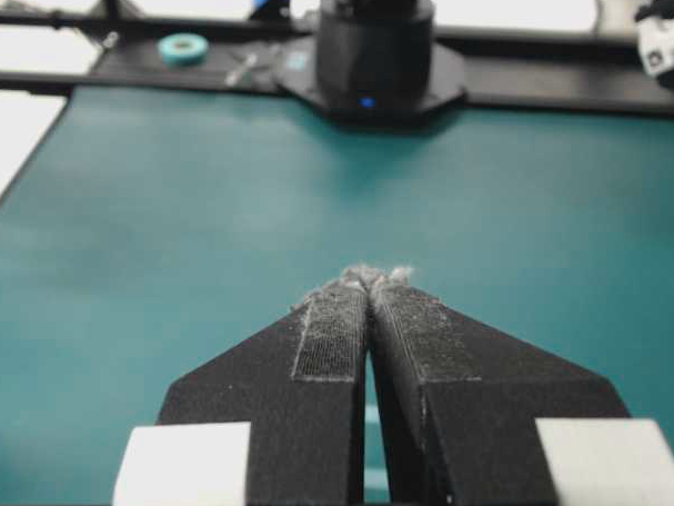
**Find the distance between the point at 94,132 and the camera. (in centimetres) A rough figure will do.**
66 centimetres from the camera.

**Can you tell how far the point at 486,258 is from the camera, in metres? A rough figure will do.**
It's about 0.55 metres away.

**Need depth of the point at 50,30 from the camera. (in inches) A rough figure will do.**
I'd estimate 32 inches.

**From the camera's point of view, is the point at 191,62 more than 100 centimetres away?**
no

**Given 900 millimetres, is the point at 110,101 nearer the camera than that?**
yes

